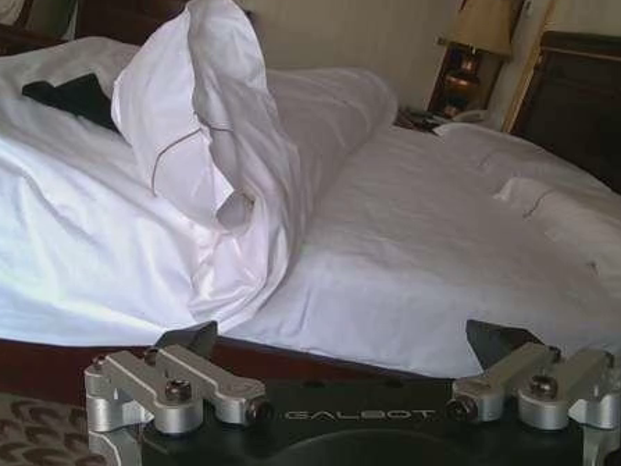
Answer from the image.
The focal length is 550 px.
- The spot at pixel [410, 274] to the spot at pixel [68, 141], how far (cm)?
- about 68.7 centimeters
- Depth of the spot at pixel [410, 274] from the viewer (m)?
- about 1.017 meters
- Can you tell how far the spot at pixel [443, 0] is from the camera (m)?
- about 4.145 meters
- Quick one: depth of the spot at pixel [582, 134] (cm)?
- about 219.0 centimeters
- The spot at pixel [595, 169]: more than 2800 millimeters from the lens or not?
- no
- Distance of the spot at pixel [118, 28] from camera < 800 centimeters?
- yes
